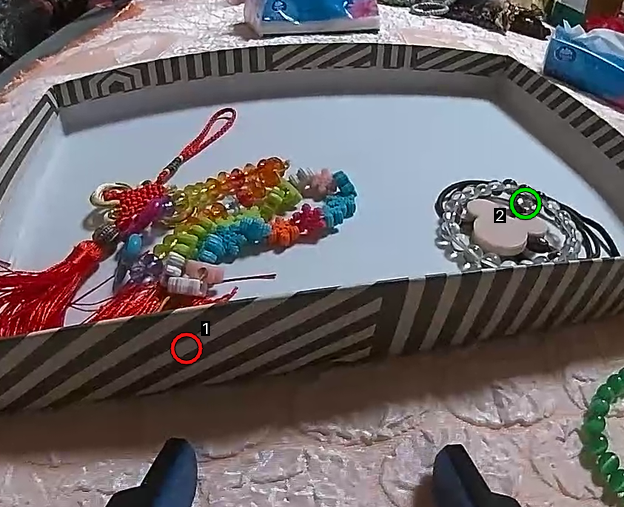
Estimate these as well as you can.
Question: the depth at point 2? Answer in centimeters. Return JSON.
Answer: {"result_cm": 20.2}

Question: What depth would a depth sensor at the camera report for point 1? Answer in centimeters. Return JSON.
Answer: {"result_cm": 11.5}

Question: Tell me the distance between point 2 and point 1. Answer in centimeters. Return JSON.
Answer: {"result_cm": 16.8}

